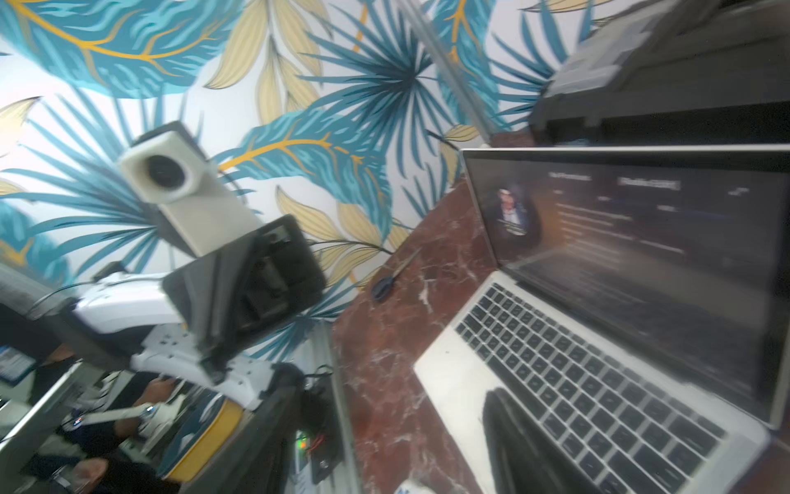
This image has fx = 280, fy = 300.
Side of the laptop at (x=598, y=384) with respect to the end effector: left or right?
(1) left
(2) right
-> 2
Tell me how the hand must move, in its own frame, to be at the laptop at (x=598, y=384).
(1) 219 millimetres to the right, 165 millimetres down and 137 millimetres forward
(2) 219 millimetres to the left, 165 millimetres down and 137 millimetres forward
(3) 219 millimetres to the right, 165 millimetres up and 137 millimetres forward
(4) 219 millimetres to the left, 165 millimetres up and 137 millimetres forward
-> 1
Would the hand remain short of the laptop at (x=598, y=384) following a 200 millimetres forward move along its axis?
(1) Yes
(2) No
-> 2
